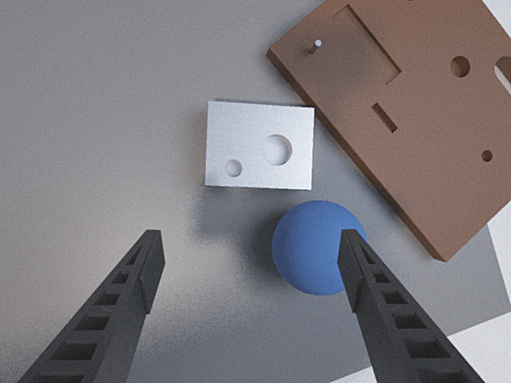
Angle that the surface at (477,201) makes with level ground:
0°
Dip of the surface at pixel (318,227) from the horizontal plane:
36°
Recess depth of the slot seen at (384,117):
1 centimetre
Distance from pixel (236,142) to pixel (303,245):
9 centimetres
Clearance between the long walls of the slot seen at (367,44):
2 centimetres
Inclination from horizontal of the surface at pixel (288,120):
0°
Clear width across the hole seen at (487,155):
1 centimetre
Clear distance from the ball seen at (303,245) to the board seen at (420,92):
4 centimetres
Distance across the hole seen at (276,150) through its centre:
2 centimetres
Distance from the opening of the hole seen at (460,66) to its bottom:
1 centimetre
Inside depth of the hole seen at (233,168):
1 centimetre
